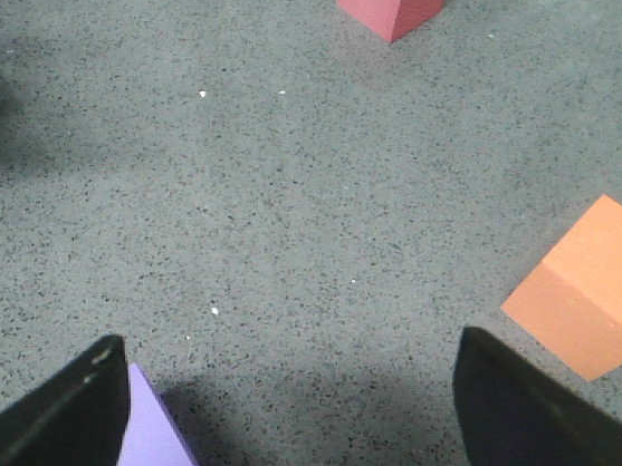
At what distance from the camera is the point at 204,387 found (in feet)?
0.968

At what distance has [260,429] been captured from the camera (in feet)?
0.941

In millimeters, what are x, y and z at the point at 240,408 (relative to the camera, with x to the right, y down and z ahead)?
(-37, 93, 291)

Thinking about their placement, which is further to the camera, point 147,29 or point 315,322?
point 147,29

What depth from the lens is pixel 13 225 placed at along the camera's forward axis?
0.335 meters

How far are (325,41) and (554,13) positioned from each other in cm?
19.6

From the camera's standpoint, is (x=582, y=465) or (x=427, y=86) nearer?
(x=582, y=465)

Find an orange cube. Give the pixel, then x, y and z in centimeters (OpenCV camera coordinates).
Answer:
[585,291], at (13.0, 2.8, 26.9)

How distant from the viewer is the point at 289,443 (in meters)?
0.285

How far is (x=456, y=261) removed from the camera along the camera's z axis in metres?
0.343

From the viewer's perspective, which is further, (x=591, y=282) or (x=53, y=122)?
(x=53, y=122)

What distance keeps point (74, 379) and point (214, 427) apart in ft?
0.687

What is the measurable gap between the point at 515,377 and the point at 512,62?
0.395 m

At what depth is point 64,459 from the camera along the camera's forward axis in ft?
0.280

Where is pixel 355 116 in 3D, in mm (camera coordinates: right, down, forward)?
(32, -84, 396)

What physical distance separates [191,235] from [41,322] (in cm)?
9.6

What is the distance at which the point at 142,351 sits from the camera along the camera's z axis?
302 mm

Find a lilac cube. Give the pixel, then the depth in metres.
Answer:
(155, 447), 0.224 metres

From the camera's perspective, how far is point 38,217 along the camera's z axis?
1.111 ft
